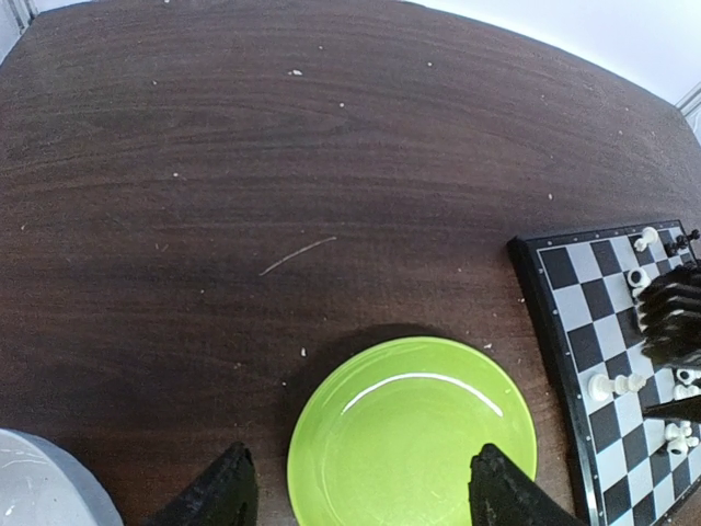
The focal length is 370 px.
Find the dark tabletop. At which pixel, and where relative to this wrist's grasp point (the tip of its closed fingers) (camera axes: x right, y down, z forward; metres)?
(219, 219), offset (-0.093, -0.088, 0.135)

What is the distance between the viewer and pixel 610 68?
46.2 centimetres

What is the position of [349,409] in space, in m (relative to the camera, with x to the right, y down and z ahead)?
(-0.006, 0.076, 0.196)

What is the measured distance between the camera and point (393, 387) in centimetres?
20.7

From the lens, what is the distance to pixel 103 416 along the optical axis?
170 mm

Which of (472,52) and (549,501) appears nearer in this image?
(549,501)

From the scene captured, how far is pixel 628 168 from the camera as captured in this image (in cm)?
35.5

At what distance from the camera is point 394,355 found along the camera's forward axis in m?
0.204

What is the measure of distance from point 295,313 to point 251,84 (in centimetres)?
19.9

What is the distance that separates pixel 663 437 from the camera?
0.220 meters

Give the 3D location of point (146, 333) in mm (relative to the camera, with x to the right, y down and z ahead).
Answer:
(-128, 36, 193)

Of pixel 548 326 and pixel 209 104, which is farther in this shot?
pixel 209 104

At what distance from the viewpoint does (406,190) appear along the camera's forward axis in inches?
10.48

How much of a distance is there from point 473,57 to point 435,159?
0.183 meters

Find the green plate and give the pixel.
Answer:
[411, 438]

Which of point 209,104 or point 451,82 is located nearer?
point 209,104

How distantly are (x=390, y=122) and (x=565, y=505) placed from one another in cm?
33.1

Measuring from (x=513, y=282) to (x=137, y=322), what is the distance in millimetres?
257

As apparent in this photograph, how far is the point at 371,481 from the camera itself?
18.6 centimetres
